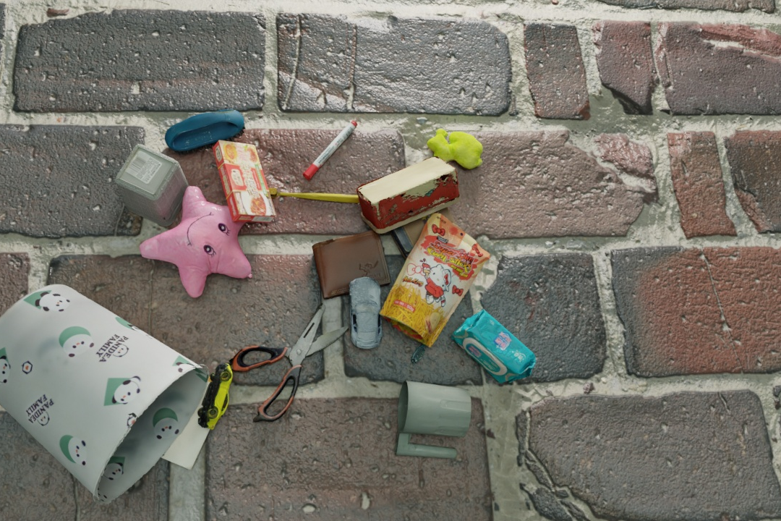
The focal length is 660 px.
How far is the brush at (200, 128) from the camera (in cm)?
116.8
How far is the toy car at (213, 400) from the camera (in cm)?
104.7
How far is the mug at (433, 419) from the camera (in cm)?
107.1
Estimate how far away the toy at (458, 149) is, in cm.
123.7
